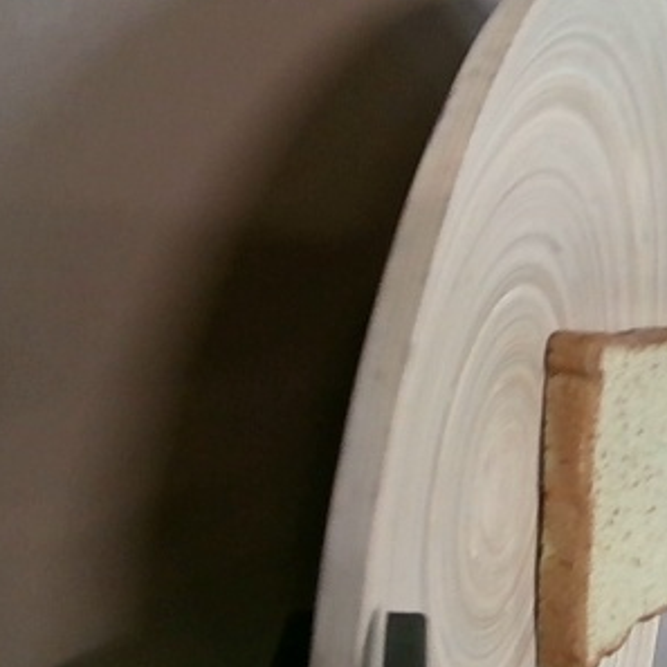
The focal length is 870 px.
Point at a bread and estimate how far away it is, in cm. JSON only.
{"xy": [643, 490], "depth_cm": 31.0}
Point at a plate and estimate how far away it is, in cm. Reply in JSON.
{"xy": [533, 349], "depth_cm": 26.5}
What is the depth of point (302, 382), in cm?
18.9
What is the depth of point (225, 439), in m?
0.169
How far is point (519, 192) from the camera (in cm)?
23.0
